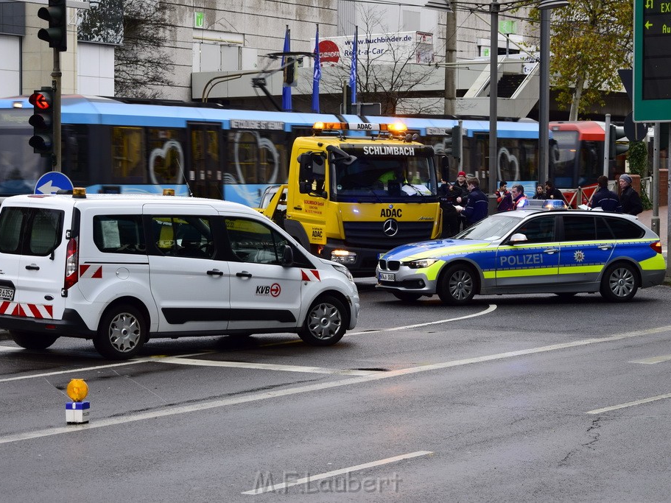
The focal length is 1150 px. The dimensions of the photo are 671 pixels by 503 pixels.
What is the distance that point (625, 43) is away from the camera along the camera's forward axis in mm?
45281

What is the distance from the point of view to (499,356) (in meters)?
12.6

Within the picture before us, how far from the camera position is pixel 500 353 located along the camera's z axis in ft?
42.0

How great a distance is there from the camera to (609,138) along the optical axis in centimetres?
2489

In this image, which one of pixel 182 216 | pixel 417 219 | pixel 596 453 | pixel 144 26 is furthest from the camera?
pixel 144 26

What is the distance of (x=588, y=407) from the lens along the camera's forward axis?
31.2 feet

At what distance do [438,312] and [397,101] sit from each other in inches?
1520

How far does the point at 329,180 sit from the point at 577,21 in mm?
27430

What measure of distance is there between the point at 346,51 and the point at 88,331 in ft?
170

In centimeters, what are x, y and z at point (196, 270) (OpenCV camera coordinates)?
(-152, 21, 1247)

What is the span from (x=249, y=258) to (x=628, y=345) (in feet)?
14.9

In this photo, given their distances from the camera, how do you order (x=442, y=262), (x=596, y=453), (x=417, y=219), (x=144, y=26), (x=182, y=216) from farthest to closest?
1. (x=144, y=26)
2. (x=417, y=219)
3. (x=442, y=262)
4. (x=182, y=216)
5. (x=596, y=453)

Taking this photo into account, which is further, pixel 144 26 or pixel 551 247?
pixel 144 26

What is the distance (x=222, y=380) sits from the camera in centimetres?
1094

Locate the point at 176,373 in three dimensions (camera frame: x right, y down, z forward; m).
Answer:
(-1.57, 1.21, 11.32)

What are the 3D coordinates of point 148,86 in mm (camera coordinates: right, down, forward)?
(-10821, -9543, 66228)

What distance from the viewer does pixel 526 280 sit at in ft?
58.4

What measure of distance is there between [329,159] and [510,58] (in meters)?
43.8

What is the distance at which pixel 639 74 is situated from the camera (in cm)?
2119

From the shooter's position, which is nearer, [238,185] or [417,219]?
[417,219]

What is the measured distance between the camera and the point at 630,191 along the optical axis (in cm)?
2189

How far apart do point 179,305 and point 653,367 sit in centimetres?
501

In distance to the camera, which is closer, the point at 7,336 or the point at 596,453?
the point at 596,453
